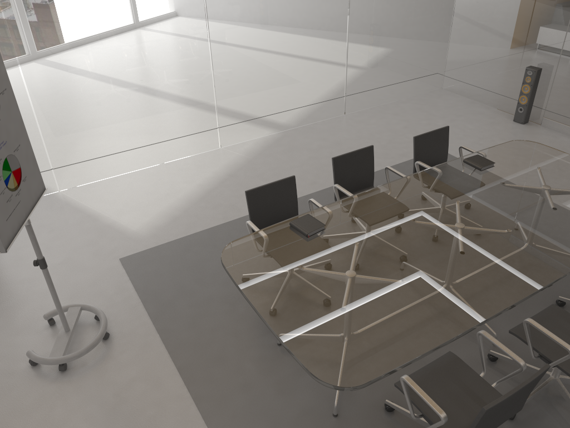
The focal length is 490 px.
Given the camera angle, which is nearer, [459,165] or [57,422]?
[57,422]

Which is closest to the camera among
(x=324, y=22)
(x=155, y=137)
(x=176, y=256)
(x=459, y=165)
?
(x=459, y=165)

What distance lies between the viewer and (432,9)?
266 inches

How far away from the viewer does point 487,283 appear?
2771mm

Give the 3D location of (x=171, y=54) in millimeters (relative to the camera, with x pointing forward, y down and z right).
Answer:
(5177, -1673, -1194)

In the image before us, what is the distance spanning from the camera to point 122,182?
5.36 meters

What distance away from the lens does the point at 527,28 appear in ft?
20.0

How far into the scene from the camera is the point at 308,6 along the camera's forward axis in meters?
5.76

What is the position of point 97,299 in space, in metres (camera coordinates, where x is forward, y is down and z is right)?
(3.81, 0.66, -1.45)

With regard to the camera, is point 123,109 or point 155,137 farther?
point 155,137

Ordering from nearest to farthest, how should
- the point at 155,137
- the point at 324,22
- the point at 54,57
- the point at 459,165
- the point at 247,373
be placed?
the point at 247,373
the point at 459,165
the point at 54,57
the point at 155,137
the point at 324,22

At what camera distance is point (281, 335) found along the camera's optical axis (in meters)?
2.48

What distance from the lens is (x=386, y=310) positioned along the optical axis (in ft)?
8.57

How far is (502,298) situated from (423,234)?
0.66 metres

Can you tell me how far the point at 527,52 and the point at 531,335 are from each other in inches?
182

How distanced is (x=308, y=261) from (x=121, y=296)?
1.68 metres

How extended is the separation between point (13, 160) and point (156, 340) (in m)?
1.50

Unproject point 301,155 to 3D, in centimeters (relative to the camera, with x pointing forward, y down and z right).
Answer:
(580, -69, 19)

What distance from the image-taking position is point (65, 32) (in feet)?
15.0

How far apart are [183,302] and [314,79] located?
3656mm

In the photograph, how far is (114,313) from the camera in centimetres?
367

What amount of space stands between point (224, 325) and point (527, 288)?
198 cm

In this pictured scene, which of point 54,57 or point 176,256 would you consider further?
point 54,57
